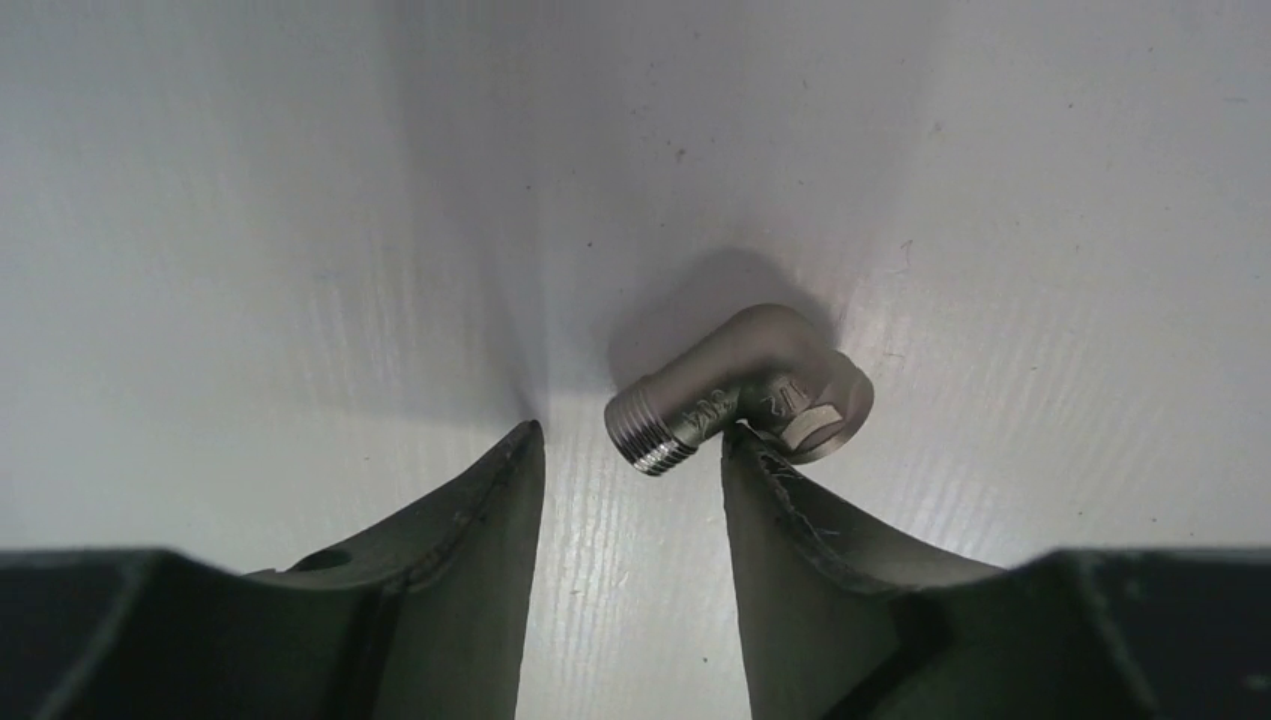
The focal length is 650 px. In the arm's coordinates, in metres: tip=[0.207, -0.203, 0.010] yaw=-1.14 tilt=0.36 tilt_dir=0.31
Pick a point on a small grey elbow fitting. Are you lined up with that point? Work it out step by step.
Small grey elbow fitting: at (765, 375)
Spot straight below the gripper: (632, 438)
Error right in the picture ≈ 0.027 m
Error up in the picture ≈ 0.023 m
Picture right, in the arm's axes = (cos(yaw), sin(yaw)) = (cos(-1.14), sin(-1.14)) = (0.418, -0.909)
Picture up, in the arm's axes = (-sin(yaw), cos(yaw)) = (0.909, 0.418)
Move = error right · picture right + error up · picture up = 0.027 · (0.418, -0.909) + 0.023 · (0.909, 0.418) = (0.032, -0.015) m
Target = tip + move = (0.207, -0.203) + (0.032, -0.015) = (0.239, -0.218) m
Length of the move = √(0.032² + (-0.015)²) = 0.035 m
Lined up (within 0.02 m)? 0.035 ≥ 0.02, so no
